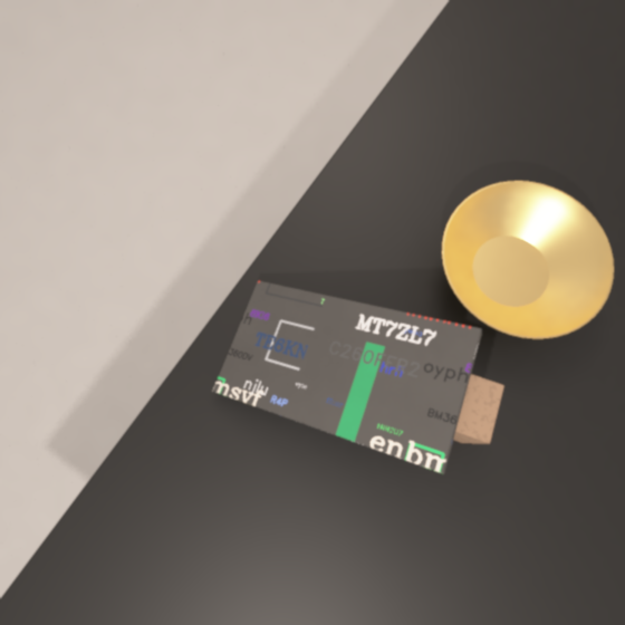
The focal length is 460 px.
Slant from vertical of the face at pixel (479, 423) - 90°
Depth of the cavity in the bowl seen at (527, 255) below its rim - 3.5 centimeters
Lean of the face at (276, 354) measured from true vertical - 70°
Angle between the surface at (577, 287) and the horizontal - 43°
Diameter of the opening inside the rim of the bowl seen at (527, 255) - 14.0 centimeters
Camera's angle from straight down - 16°
